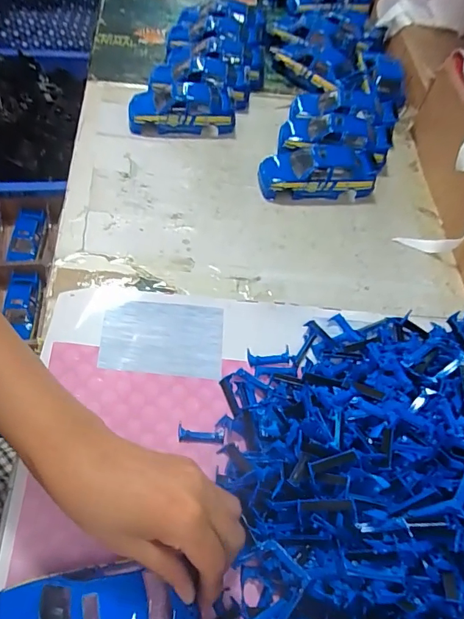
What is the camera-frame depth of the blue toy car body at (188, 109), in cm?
55.3
